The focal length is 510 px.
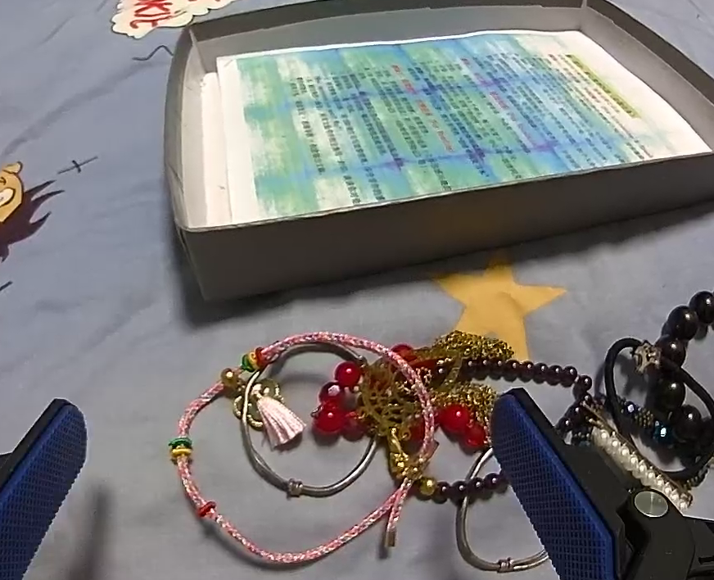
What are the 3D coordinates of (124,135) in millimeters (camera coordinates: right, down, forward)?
(-121, -81, 237)

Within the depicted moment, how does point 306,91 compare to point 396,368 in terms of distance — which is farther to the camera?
point 306,91

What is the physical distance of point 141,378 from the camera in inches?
6.10

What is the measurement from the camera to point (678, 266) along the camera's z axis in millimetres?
192

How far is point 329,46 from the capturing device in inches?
11.63

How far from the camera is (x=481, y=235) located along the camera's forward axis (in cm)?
18.3

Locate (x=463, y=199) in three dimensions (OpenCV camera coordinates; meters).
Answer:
(0.036, -0.030, 0.164)

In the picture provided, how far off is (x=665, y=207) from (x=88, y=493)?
25.8 centimetres

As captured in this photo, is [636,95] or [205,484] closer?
[205,484]

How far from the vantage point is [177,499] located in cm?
13.6

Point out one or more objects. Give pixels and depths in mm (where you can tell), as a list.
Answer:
- shallow grey box (463, 243): 185 mm
- pink cord bracelet (290, 440)

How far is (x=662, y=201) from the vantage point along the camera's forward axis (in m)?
0.20

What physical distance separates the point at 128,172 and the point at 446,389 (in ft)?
0.57

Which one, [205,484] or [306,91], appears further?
[306,91]

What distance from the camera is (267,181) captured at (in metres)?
0.22

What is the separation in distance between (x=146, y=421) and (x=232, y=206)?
0.322 feet

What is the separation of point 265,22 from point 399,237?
191 mm

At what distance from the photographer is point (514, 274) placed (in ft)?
0.62
